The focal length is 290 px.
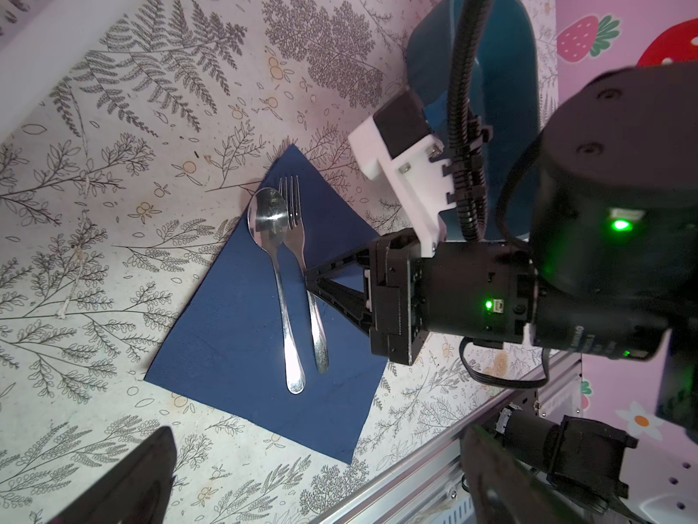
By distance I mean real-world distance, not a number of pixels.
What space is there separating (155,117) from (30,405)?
0.185m

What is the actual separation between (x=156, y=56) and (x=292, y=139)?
10.7 centimetres

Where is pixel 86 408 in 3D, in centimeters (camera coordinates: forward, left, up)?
(16.6, 16.7, -8.7)

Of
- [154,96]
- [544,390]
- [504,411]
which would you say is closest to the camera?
[154,96]

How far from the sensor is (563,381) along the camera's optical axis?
1.948 feet

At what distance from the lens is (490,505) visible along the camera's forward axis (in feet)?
0.267

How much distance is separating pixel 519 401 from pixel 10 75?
0.596 metres

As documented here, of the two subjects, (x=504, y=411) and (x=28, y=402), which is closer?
(x=28, y=402)

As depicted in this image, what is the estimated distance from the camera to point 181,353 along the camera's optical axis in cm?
19.7

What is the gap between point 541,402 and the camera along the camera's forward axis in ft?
1.754

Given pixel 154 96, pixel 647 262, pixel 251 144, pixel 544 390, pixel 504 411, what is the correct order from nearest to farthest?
pixel 647 262, pixel 154 96, pixel 251 144, pixel 504 411, pixel 544 390

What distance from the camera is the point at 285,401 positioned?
0.246 metres

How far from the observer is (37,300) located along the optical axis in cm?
15.4

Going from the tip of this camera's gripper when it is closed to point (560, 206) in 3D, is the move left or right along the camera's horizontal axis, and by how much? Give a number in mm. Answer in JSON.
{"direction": "right", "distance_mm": 84}

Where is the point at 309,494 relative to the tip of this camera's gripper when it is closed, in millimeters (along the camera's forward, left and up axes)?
(172, 27, -149)

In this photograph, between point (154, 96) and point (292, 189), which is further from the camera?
point (292, 189)

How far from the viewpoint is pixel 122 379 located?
178 mm

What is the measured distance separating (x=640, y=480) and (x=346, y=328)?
1.081 feet

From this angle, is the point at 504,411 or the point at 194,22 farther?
the point at 504,411

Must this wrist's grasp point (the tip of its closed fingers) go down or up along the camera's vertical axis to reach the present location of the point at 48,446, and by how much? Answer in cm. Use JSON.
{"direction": "down", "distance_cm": 4.9}

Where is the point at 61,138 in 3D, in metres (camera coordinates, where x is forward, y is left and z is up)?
(0.162, 0.173, 0.070)

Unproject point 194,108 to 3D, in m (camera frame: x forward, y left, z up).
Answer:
(0.207, 0.114, 0.104)

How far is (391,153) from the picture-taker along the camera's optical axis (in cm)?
18.5

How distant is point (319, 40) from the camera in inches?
10.72

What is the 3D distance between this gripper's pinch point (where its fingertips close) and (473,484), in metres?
0.047

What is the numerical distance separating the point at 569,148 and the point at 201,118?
0.219 meters

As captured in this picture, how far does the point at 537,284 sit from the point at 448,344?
0.793 ft
